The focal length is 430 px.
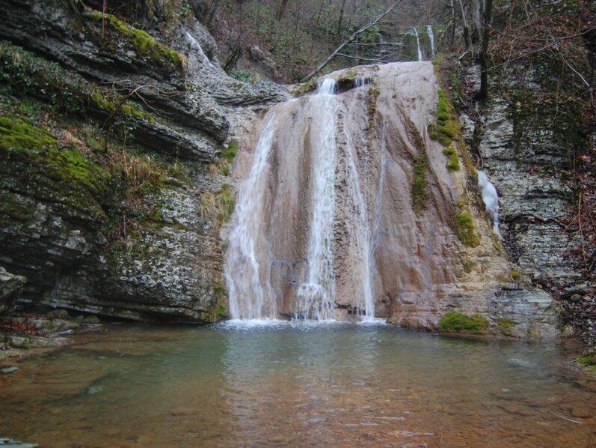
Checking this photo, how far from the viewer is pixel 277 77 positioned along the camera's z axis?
2084cm

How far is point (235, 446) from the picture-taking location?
10.9ft

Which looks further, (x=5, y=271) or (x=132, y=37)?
(x=132, y=37)

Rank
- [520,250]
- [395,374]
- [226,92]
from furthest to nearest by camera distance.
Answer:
[226,92]
[520,250]
[395,374]

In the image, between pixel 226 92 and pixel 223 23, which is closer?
pixel 226 92

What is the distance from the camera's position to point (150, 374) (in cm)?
510

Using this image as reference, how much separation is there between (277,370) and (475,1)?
12.8 m

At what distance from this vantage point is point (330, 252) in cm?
976

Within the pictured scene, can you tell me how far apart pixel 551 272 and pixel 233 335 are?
6501 mm

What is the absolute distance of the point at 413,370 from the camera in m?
5.35

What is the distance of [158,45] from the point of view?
10180mm

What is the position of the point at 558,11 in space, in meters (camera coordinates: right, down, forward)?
(7.87, -6.39, 12.82)

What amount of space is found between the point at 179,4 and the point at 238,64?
180 inches

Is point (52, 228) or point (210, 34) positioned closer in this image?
point (52, 228)

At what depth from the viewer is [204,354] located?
20.2ft

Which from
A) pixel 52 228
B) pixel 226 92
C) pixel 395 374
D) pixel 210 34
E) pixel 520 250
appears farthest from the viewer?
pixel 210 34

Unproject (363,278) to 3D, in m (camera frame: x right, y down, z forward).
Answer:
(1.45, 1.20, 9.47)

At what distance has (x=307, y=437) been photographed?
351cm

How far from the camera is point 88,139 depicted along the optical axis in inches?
335

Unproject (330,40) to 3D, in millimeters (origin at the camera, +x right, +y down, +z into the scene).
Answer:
(1948, -10857, 25253)

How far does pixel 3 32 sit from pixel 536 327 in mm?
11198

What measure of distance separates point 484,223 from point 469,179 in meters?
1.17

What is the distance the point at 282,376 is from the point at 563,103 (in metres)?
10.2
